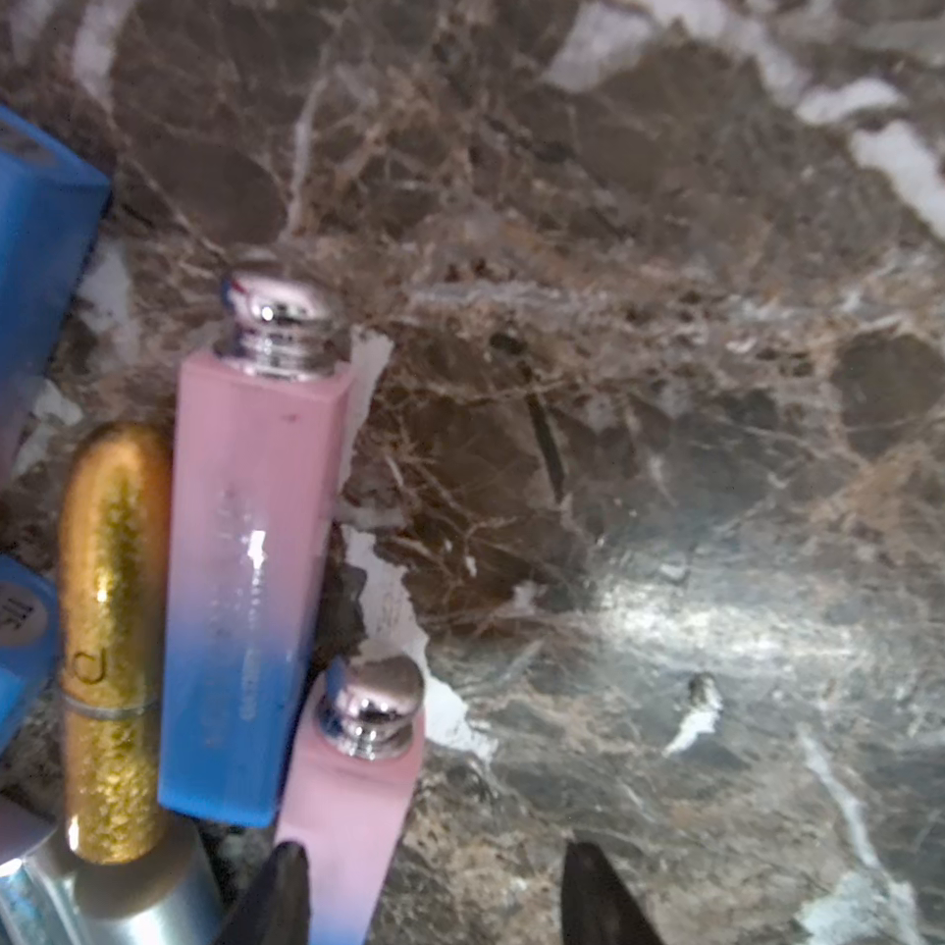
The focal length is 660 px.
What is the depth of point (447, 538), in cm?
10.8
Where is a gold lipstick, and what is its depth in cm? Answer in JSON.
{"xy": [114, 522], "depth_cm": 9.2}
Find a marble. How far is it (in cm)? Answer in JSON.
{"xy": [846, 514], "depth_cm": 10.2}
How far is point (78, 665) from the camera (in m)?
0.099
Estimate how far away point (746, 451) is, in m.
0.099
